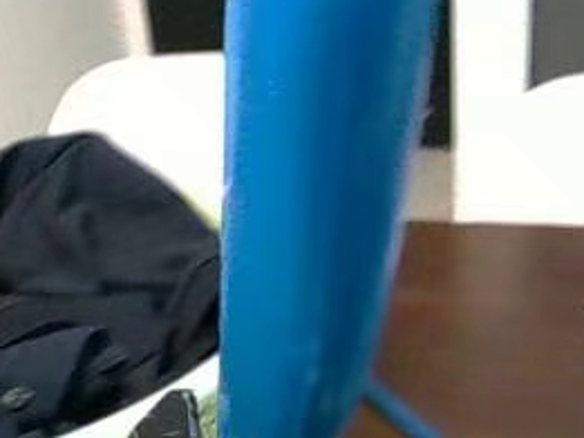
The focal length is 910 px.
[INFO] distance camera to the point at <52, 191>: 456 millimetres
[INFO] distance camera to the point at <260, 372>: 63 millimetres
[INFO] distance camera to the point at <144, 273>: 430 millimetres
